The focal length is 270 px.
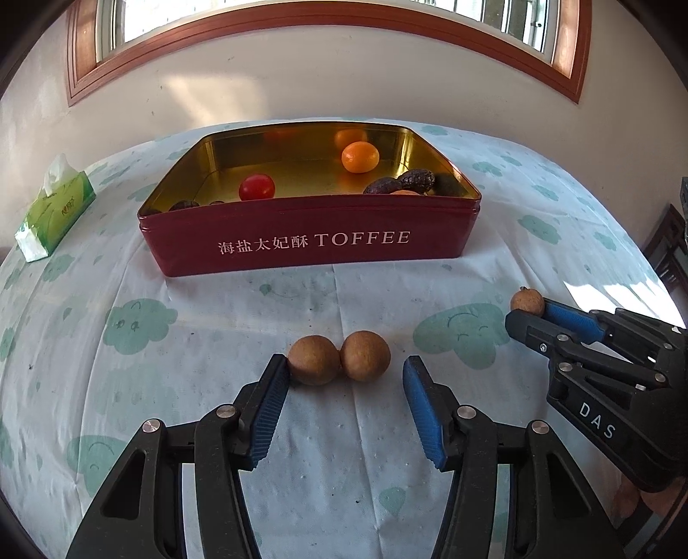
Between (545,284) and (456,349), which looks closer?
(456,349)

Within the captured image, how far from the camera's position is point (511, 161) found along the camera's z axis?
39.1cm

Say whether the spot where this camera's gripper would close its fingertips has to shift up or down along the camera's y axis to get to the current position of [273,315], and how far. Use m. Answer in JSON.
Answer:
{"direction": "up", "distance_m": 0.021}

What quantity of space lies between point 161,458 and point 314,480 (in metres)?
0.066

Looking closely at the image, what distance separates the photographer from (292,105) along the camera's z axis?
1.629 ft

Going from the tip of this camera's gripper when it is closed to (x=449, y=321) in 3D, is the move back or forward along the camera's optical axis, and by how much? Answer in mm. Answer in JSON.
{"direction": "forward", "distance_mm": 19}

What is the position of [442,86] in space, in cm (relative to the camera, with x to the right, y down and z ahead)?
(23.5, -49.4, 46.6)

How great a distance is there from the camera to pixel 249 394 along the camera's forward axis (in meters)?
0.086

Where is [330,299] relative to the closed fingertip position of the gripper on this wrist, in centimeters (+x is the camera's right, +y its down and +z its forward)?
(-0.9, -3.0, 2.5)

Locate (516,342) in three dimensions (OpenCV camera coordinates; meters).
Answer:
(0.108, 0.032, 0.141)

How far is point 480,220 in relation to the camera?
22.3cm

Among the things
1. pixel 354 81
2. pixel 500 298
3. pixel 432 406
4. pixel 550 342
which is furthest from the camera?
pixel 354 81

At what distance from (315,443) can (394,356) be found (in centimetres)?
6.0

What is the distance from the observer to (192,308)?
0.144 meters

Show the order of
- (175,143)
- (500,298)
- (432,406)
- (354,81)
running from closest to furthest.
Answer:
(432,406), (500,298), (175,143), (354,81)

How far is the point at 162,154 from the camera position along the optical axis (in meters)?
0.335

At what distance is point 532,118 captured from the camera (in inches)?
19.60

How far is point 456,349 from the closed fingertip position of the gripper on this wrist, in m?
0.063

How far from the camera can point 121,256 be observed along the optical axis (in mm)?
171

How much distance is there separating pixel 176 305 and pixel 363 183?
202 mm

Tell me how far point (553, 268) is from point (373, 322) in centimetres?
18.9

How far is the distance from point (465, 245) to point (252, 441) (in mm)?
198

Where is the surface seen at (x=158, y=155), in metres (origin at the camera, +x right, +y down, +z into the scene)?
(-0.330, -0.239, 0.334)

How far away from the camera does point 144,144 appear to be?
1.236 ft

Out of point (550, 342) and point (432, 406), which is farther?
point (550, 342)

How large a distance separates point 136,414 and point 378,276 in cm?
16.9

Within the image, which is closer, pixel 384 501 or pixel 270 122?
pixel 384 501
